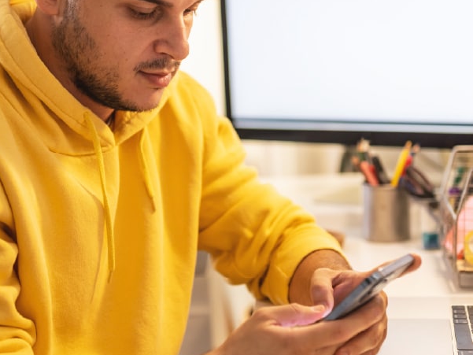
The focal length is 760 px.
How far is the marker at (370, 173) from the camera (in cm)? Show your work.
Edges: (364, 160), (373, 186)
Real size across the view ≈ 4.2 cm
Apparent size = √((373 - 364)² + (186 - 160)²) = 28 px
Depth = focal length · real size / apparent size = 760 · 4.2 / 28 = 114.0 cm
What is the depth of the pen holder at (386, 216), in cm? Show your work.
Edges: (386, 184), (386, 243)
Real size across the view ≈ 8.8 cm
Apparent size = 243 - 184 = 59 px
Depth = focal length · real size / apparent size = 760 · 8.8 / 59 = 113.4 cm
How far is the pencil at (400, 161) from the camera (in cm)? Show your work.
Edges: (410, 141), (394, 186)
Real size across the view ≈ 7.3 cm
Apparent size = √((410 - 394)² + (186 - 141)²) = 48 px
Depth = focal length · real size / apparent size = 760 · 7.3 / 48 = 115.6 cm
